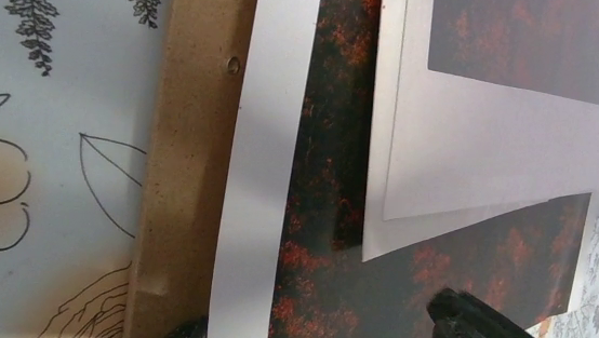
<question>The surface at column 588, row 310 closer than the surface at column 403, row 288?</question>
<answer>No</answer>
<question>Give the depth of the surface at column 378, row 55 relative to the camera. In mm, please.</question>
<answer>119 millimetres</answer>
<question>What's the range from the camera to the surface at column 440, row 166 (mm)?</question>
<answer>152 millimetres</answer>
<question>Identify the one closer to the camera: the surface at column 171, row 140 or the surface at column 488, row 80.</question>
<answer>The surface at column 171, row 140</answer>
